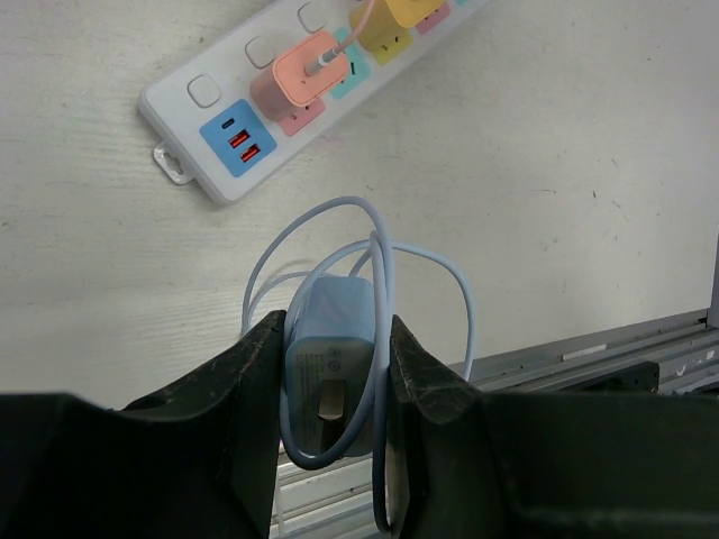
Question: Work out how far pixel (117, 66) is from the camera's viewpoint. A rough figure will do.
Answer: That's 25 cm.

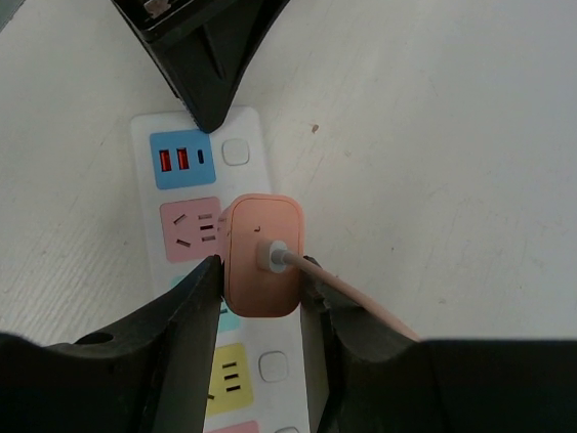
Question: Work out how far pixel (145, 234) is from the camera's viewpoint. A rough figure will do.
Answer: That's 22 cm.

